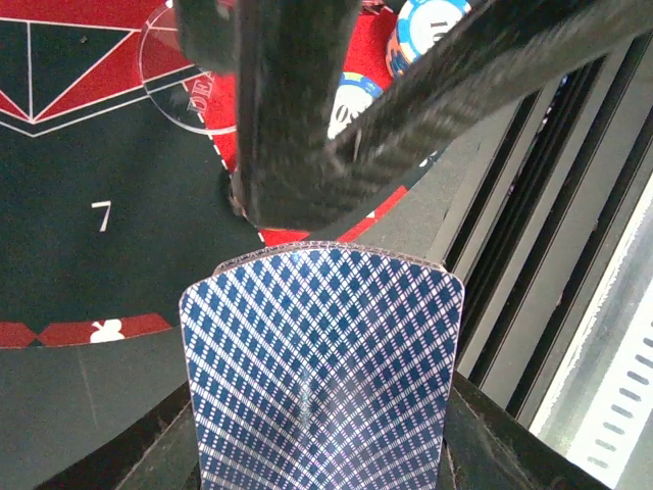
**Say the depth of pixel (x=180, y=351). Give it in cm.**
It's 19.1 centimetres away.

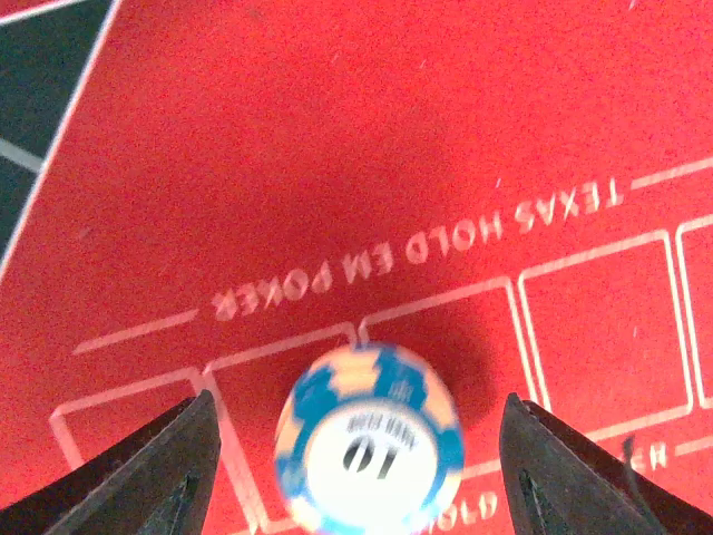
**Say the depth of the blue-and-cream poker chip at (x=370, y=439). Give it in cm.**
It's 9.0 centimetres away.

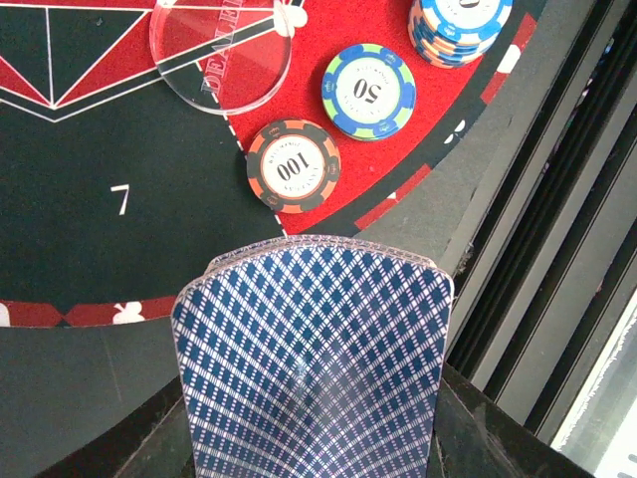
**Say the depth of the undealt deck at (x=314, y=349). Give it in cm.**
It's 7.9 centimetres away.

